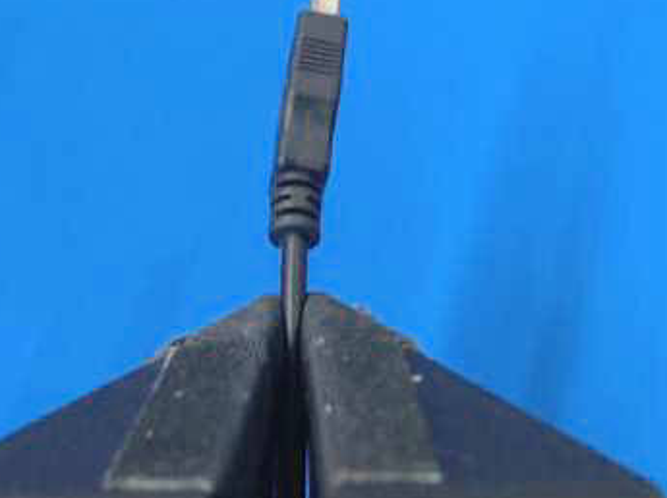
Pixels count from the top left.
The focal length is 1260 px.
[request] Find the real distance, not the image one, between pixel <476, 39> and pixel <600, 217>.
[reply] Roughly 46 millimeters
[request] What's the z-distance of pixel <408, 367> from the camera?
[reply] Roughly 116 millimeters
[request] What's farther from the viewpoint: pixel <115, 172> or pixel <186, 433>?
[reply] Pixel <115, 172>
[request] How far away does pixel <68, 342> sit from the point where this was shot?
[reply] Roughly 225 millimeters
